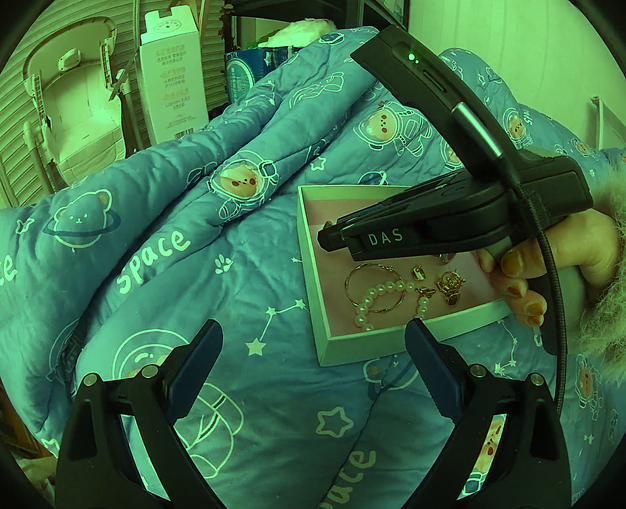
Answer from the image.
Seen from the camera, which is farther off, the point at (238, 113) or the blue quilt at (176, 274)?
point at (238, 113)
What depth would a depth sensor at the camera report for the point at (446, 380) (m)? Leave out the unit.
0.066
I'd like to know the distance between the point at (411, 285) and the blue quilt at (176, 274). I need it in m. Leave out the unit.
0.197
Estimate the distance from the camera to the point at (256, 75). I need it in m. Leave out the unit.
0.376
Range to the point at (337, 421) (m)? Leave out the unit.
0.121
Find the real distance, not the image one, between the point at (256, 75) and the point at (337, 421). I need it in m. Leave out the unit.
0.538
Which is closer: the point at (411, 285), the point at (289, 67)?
point at (411, 285)
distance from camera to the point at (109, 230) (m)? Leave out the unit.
0.132
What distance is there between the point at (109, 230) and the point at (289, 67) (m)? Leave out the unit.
0.355
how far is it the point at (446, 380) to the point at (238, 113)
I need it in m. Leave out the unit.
0.338
